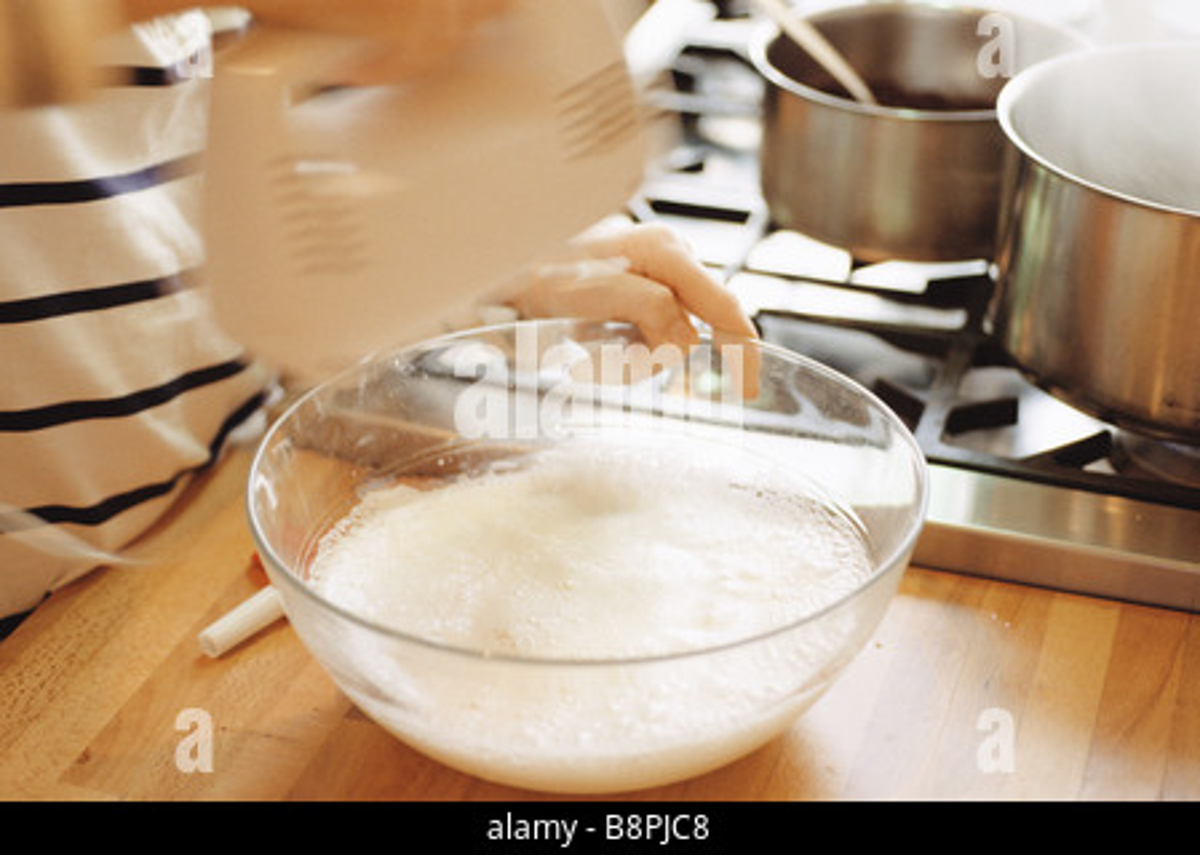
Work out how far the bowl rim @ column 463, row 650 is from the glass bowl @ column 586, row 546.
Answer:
13.3cm
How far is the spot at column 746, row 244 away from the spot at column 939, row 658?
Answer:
32.8cm
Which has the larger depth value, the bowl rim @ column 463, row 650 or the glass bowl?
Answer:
the glass bowl
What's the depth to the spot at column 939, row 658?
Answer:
85.4cm
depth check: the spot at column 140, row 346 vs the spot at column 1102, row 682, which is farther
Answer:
the spot at column 140, row 346
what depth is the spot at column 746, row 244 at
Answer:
111.5cm
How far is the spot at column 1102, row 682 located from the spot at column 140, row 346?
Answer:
45.4cm
